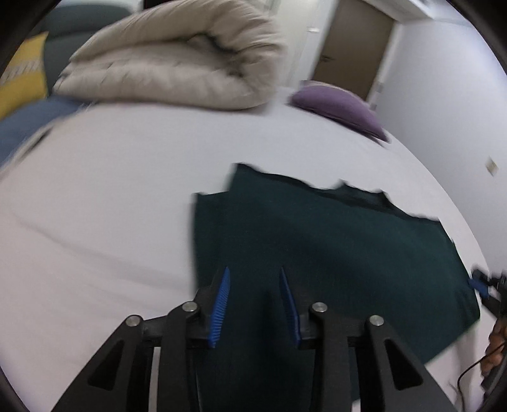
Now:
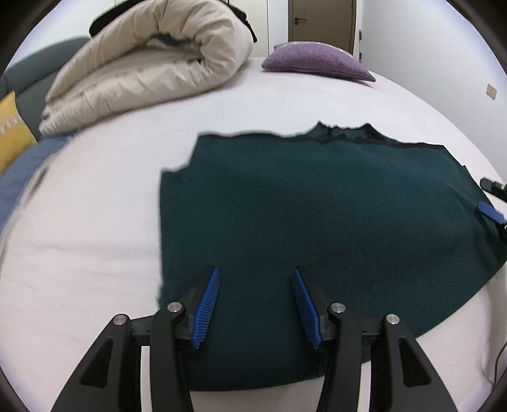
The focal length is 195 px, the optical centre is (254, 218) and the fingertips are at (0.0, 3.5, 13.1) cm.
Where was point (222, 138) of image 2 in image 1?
[257, 172]
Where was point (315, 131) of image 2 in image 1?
[339, 189]
